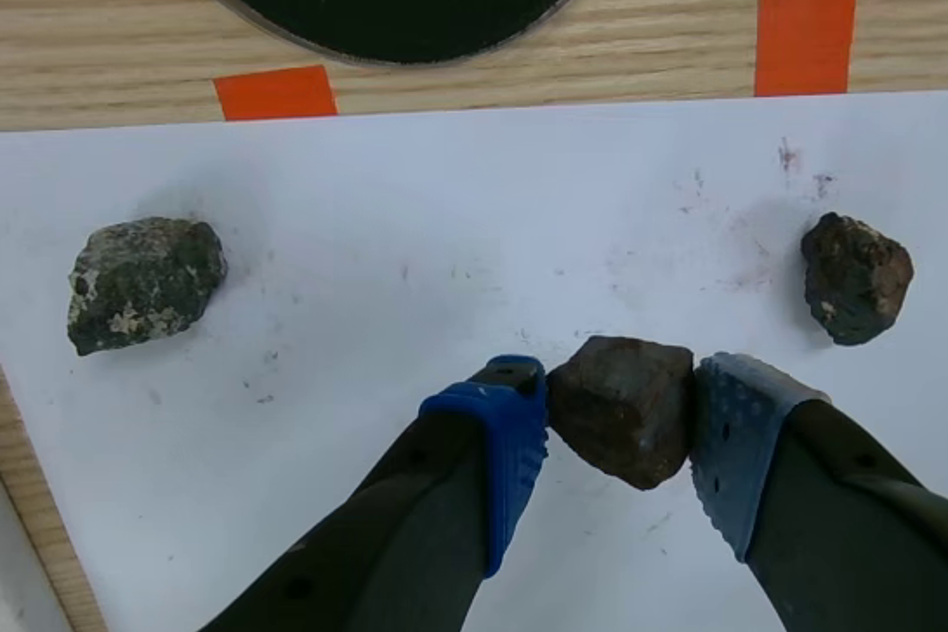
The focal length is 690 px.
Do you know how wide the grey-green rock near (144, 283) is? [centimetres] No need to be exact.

~3 centimetres

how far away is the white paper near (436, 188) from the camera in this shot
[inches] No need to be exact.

~5 inches

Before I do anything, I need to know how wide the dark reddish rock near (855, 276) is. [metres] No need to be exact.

~0.02 metres

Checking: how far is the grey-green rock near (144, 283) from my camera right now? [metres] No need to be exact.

~0.11 metres

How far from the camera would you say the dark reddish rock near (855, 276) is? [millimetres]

~134 millimetres

